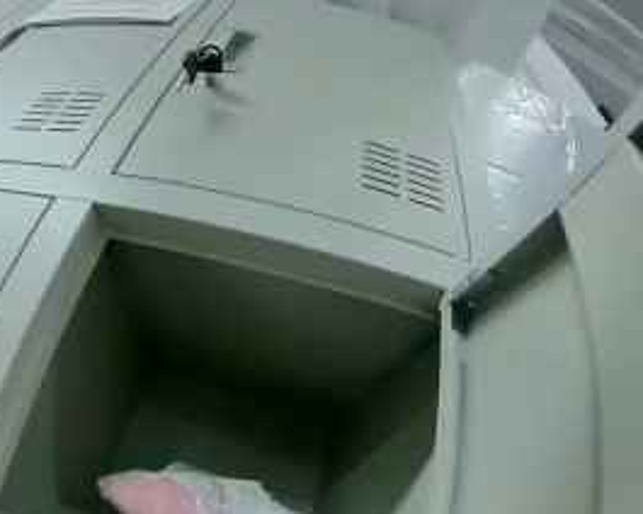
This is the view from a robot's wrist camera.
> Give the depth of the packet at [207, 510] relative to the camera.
It's about 0.100 m away.
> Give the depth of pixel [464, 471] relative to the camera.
It's about 0.174 m away.
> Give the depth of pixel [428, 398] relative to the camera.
It's about 0.308 m away.
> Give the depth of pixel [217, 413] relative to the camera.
It's about 0.527 m away.
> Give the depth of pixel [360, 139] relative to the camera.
It's about 0.318 m away.
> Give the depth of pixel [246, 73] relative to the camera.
It's about 0.347 m away.
